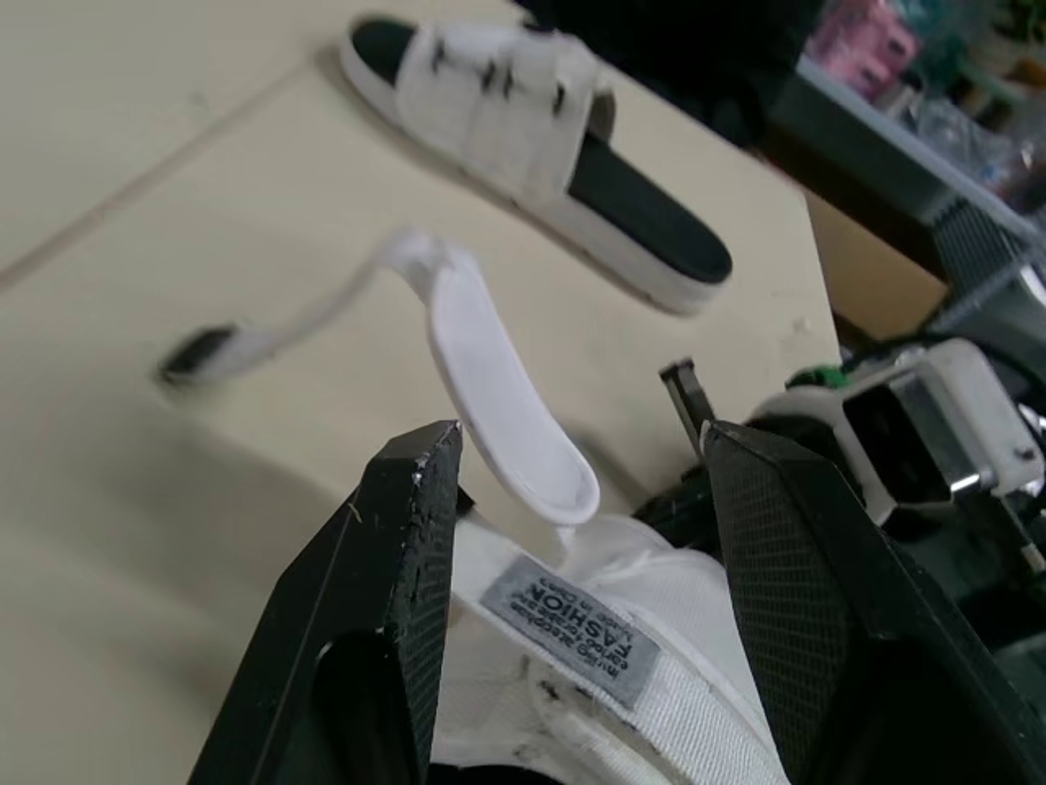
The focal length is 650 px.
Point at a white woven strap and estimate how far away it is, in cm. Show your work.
Position in the image: (499, 97)
Edges: (398, 71), (583, 132)
Span in the image = √((583 − 398)² + (132 − 71)²) = 195 px
True span ≈ 10.9 cm
Distance from the camera = focal length × true span ÷ span in the image = 650 × 10.9 ÷ 195 = 36.3 cm
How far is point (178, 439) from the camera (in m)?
0.20
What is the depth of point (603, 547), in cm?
17.5
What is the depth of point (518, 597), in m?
0.12
